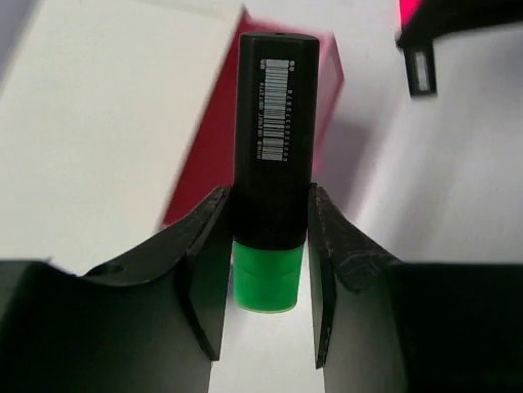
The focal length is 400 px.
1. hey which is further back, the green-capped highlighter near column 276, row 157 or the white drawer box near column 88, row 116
The white drawer box
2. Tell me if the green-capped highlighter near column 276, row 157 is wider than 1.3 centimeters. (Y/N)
Y
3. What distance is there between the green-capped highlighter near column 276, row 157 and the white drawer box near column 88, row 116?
Roughly 198 millimeters
